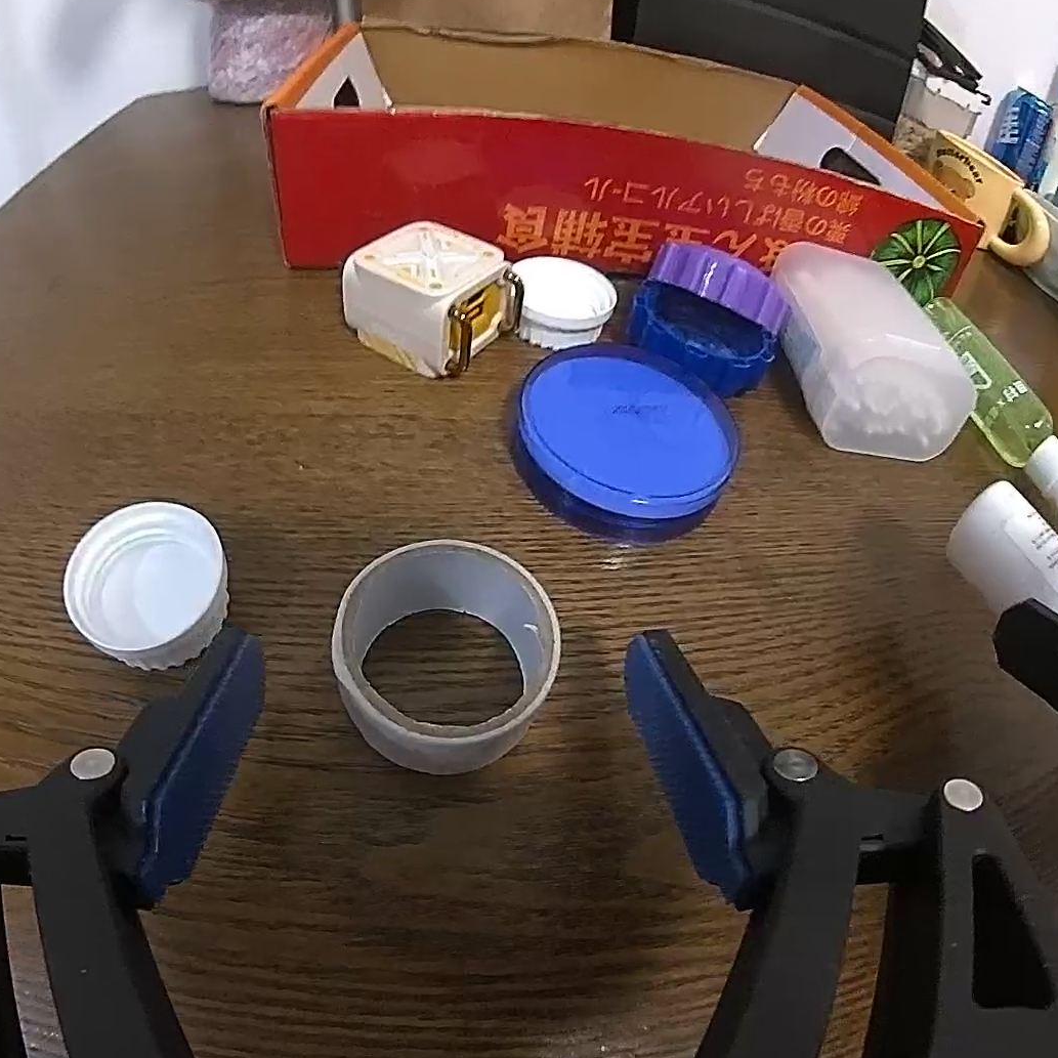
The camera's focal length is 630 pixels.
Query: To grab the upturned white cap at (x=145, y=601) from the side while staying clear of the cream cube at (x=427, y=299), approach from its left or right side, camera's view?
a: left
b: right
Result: a
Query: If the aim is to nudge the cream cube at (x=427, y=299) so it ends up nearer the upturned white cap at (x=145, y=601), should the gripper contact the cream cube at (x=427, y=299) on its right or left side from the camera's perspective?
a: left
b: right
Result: b
